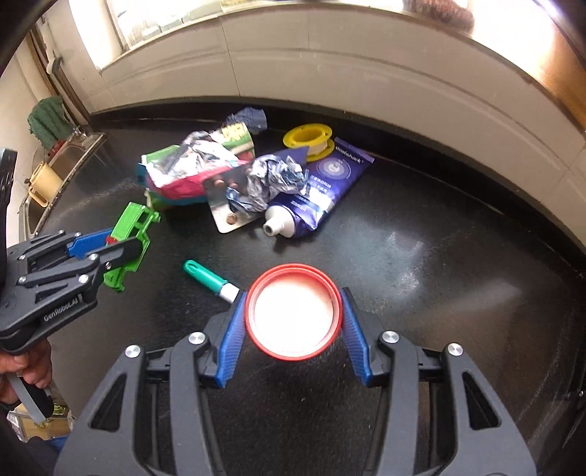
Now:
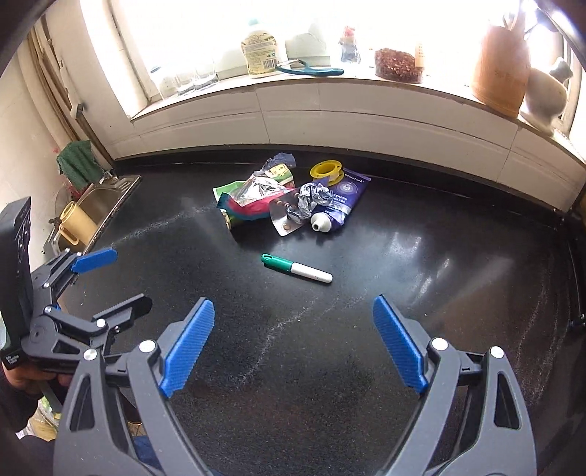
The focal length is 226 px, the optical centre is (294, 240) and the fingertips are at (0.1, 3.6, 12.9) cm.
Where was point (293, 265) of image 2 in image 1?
[224, 286]
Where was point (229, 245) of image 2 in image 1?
[157, 234]
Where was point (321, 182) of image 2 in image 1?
[293, 156]
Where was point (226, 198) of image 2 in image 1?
[146, 171]
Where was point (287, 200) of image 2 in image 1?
[235, 178]
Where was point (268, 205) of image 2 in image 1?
[202, 185]
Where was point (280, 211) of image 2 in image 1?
[221, 195]
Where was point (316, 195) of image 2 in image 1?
[277, 177]
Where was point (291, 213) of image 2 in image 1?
[234, 202]
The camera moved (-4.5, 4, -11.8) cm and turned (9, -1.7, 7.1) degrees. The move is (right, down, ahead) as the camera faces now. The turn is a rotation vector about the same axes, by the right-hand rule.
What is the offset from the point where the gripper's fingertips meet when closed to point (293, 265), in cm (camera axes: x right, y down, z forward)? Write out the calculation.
In image 1: (224, 286)
Lens distortion: small
With the camera's turn undone = (224, 286) rotated by (-9, 1.7, -7.1) degrees = (237, 332)
Disparity in y = 332 − 265 = 67 px
Pixels from centre = 332 − 240 = 92 px
Depth = (focal length × move down − pixels from centre × move ahead) ÷ disparity = (226 × 4 − 92 × (-11.8)) ÷ 67 = (904 − (-1085.6)) ÷ 67 = 1989.6 ÷ 67 = 29.7 cm
Right of the camera = (x − centre x) × depth ÷ focal length = (293 − 294) × 29.7 ÷ 226 = -0.1 cm
Down from the camera = (y − centre y) × depth ÷ focal length = (265 − 240) × 29.7 ÷ 226 = 3.3 cm
From the fingertips = (right, down, depth) − fingertips = (-0.1, 3.3, 29.7) − (0.1, 3.6, 12.9) = (-0.2, -0.3, 16.8) cm
Between the fingers? no
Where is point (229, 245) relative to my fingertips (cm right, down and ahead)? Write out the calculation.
In image 1: (157, 234)
Lens distortion: too large to triangulate
Estimated depth ≈ 34.5 cm
Right of the camera ≈ -10.2 cm
Down from the camera ≈ 0.7 cm
From the fingertips = (right, down, depth) − fingertips = (-10.2, 0.7, 34.5) − (0.1, 3.6, 12.9) = (-10.3, -2.9, 21.6) cm
Between the fingers? no
